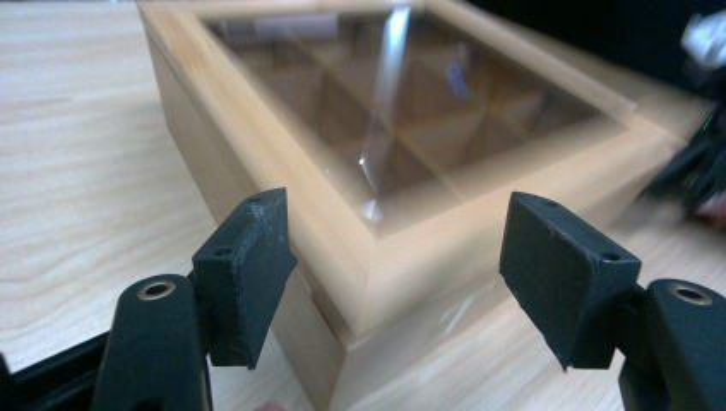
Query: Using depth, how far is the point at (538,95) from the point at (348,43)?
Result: 0.145 m
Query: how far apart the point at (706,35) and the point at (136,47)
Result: 0.453 m
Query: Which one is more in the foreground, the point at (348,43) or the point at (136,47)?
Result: the point at (348,43)
